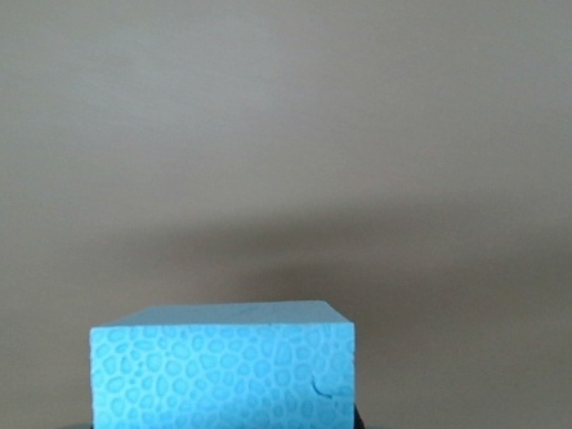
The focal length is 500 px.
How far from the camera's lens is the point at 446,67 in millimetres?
317

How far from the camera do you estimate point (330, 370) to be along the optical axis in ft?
0.384

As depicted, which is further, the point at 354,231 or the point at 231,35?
the point at 354,231

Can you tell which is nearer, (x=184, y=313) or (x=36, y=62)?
(x=184, y=313)

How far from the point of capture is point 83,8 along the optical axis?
0.292m

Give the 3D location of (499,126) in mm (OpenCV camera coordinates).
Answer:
(137, -57, 326)

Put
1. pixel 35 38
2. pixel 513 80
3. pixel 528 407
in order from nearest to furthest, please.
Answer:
pixel 35 38 → pixel 513 80 → pixel 528 407

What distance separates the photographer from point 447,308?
34.1cm

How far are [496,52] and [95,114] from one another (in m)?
0.254

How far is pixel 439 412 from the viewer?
0.350m

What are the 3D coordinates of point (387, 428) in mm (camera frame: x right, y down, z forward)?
(67, 142, 334)

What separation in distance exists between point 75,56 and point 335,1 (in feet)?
0.531

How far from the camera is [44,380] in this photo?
12.66 inches

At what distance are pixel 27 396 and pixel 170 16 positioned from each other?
261mm

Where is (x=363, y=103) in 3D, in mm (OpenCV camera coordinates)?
(49, -70, 316)

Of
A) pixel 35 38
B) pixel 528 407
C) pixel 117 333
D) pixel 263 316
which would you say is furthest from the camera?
pixel 528 407

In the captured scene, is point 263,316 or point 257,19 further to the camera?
point 257,19

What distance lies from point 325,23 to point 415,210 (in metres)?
0.132

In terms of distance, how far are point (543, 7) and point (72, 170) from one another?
31.3 centimetres

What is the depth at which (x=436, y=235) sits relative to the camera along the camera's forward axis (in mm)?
333

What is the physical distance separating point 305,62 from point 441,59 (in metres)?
0.086

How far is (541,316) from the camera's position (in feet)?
1.140

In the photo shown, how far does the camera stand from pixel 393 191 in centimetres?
32.6
